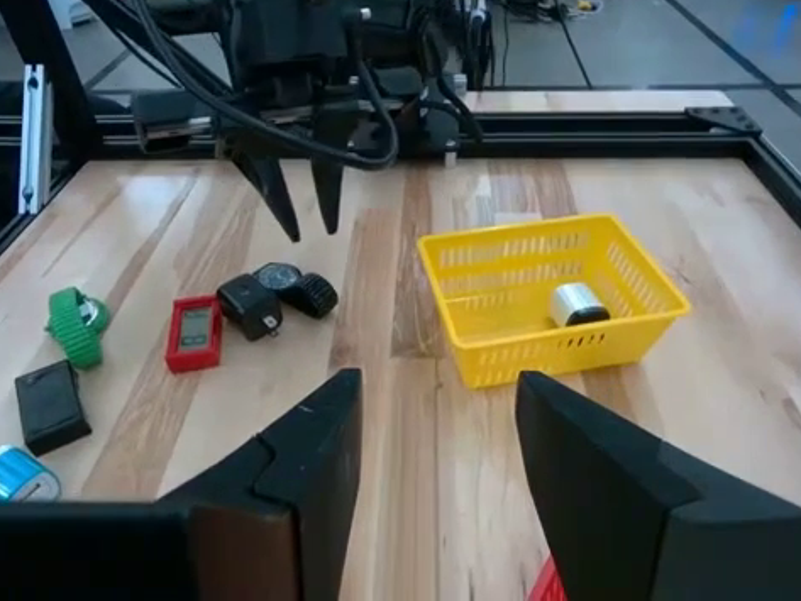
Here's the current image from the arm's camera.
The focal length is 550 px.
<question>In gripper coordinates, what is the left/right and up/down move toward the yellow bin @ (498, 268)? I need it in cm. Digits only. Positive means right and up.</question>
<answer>[+7.5, -7.2]</answer>
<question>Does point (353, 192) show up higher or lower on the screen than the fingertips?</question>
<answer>higher</answer>
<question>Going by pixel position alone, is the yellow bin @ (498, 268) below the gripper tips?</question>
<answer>no</answer>
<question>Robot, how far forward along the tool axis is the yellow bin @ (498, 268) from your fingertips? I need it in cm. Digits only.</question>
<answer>31.0</answer>
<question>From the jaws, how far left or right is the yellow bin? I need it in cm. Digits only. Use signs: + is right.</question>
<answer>+7.5</answer>
